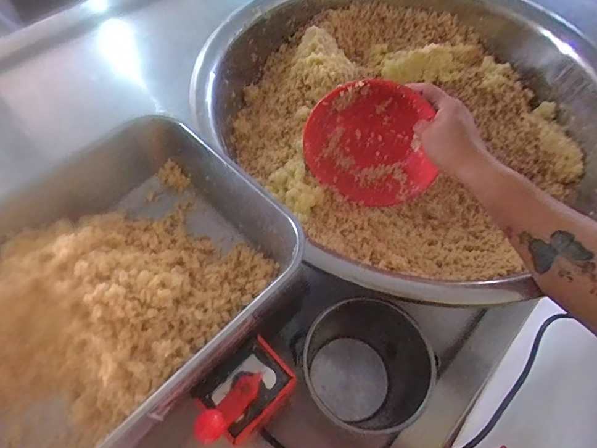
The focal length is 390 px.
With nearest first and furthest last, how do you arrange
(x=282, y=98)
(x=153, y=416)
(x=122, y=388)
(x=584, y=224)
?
(x=122, y=388) < (x=153, y=416) < (x=584, y=224) < (x=282, y=98)

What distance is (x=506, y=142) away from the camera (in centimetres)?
62.4

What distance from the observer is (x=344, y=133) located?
1.714 ft

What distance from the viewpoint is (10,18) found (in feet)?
6.53

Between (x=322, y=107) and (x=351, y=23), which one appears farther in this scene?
(x=351, y=23)

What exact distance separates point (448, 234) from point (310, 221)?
0.23 meters

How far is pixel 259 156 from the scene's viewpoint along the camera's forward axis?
573 millimetres

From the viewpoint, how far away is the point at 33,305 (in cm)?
28.0

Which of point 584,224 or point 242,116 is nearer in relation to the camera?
point 584,224

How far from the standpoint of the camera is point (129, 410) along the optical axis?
0.26 meters

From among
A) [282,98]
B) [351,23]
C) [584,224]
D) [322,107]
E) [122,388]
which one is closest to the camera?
[122,388]

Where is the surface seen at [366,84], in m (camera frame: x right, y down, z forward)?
(0.076, -0.156, 0.432)

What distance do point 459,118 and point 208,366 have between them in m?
0.35

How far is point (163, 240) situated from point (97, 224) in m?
0.05

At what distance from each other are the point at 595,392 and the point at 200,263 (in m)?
0.64

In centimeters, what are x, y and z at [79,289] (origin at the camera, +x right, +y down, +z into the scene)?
(-15.6, 4.6, 27.5)

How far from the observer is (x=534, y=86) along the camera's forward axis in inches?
25.80

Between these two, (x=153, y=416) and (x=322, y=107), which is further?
(x=322, y=107)

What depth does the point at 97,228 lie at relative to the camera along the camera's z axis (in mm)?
311

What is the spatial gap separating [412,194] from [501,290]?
0.17 m

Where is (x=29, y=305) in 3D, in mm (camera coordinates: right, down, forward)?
(-195, 59, 280)

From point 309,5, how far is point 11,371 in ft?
2.22

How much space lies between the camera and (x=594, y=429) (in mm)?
599
